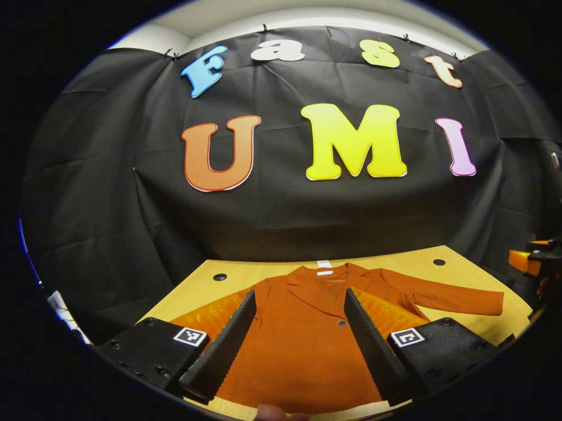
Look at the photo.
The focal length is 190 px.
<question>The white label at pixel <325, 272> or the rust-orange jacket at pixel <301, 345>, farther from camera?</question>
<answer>The white label</answer>
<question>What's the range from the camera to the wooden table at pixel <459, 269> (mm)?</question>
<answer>408 millimeters</answer>
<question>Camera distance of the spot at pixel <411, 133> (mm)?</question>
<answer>500 millimeters</answer>
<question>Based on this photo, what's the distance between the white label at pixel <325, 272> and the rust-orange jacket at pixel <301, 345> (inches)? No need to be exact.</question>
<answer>13 inches</answer>
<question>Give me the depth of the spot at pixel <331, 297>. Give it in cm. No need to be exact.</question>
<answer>45 centimeters</answer>
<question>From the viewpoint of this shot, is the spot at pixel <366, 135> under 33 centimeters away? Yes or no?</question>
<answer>No</answer>
